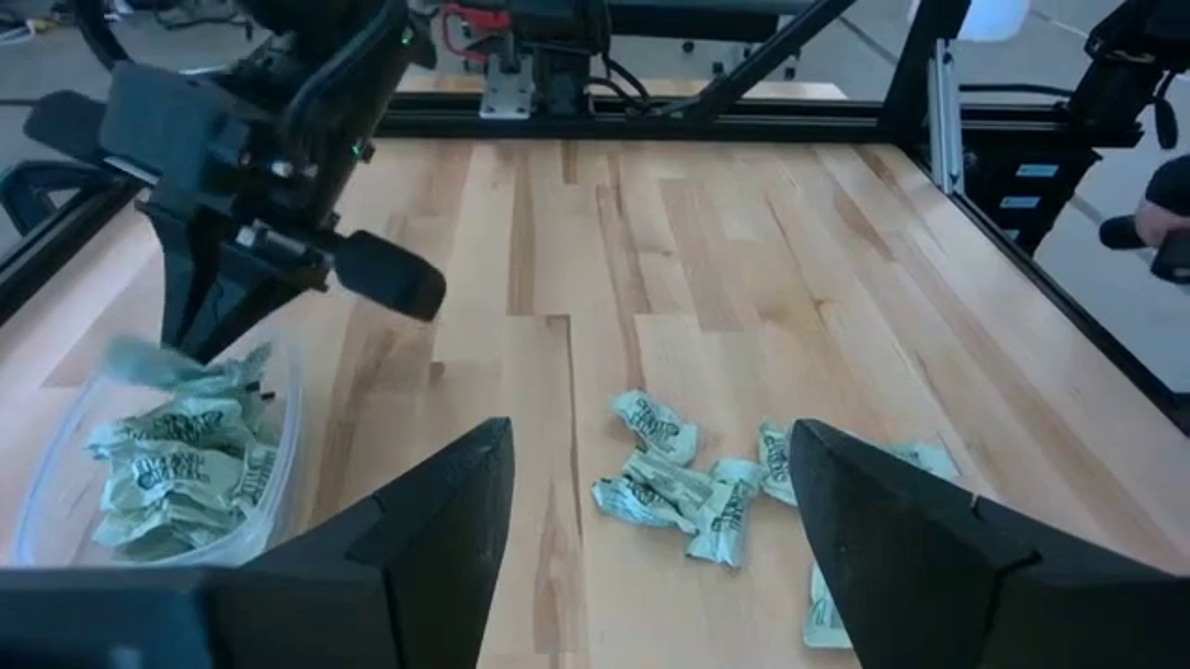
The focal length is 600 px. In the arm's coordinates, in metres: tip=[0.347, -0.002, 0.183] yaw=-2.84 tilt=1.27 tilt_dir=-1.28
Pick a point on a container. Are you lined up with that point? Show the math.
Container: pixel (60, 513)
Where the gripper would land, going straight down: below the picture
Offset right in the picture ≈ -0.262 m
Offset up in the picture ≈ 0.098 m
Picture right, in the arm's axes = (cos(yaw), sin(yaw)) = (cos(-2.84), sin(-2.84)) = (-0.955, -0.297)
Picture up, in the arm's axes = (-sin(yaw), cos(yaw)) = (0.297, -0.955)
Move = offset right * picture right + offset up * picture up = -0.262 * (-0.955, -0.297) + 0.098 * (0.297, -0.955) = (0.279, -0.016) m
Target = tip + move = (0.347, -0.002) + (0.279, -0.016) = (0.626, -0.018) m
Distance to move = sqrt(0.279^2 + (-0.016)^2) = 0.279 m
Lined up (within 0.02 m)? 0.279 >= 0.02, so no
